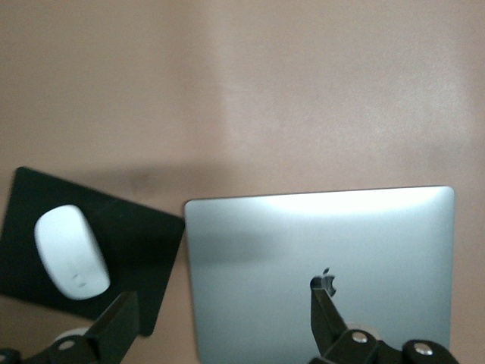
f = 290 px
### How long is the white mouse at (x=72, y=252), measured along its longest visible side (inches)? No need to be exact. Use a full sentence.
Measured along its longest side, the white mouse at (x=72, y=252) is about 4 in.

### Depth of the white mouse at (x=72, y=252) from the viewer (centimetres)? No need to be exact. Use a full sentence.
The distance between the lens and the white mouse at (x=72, y=252) is 33 cm.

